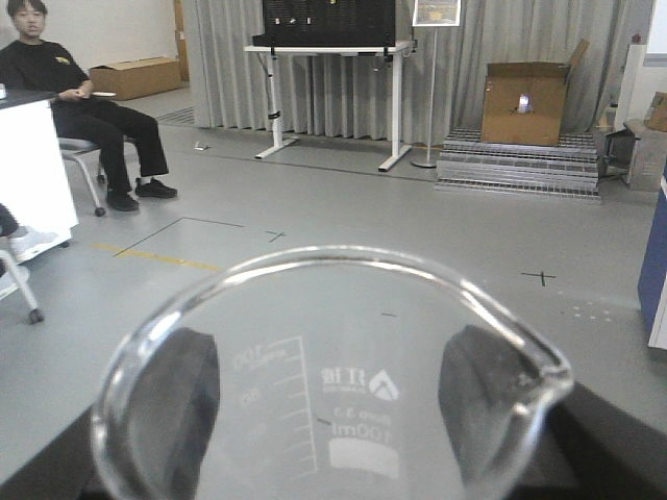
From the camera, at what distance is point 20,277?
198.4 centimetres

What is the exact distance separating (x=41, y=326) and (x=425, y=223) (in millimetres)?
1901

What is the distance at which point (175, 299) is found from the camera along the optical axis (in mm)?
110

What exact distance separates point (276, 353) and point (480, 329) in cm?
4.5

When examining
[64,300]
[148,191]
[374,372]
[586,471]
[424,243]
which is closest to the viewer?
[586,471]

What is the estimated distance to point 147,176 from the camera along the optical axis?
3315 mm

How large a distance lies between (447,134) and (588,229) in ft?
5.38

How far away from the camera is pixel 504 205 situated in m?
3.07

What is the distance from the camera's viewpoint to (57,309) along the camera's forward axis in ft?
7.03

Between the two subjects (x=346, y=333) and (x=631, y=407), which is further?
(x=631, y=407)

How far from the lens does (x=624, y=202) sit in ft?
10.05

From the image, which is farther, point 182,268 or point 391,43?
point 391,43

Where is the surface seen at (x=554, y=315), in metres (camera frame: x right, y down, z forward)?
(0.864, 0.319, 2.008)

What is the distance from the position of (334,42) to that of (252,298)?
3709mm

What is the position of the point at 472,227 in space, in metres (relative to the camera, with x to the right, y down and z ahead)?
(0.758, -0.030, 2.786)

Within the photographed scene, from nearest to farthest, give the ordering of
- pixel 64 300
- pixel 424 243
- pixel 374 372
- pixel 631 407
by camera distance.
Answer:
pixel 374 372 < pixel 631 407 < pixel 64 300 < pixel 424 243

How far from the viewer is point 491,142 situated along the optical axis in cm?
351.5

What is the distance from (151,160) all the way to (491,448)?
133.48 inches

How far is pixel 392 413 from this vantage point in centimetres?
11.2

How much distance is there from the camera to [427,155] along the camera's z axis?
388.8cm

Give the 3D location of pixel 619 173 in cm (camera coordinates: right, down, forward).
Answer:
(189.7, -39.5, 342.6)

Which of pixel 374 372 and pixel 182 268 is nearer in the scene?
pixel 374 372

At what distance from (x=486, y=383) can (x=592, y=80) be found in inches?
161.98
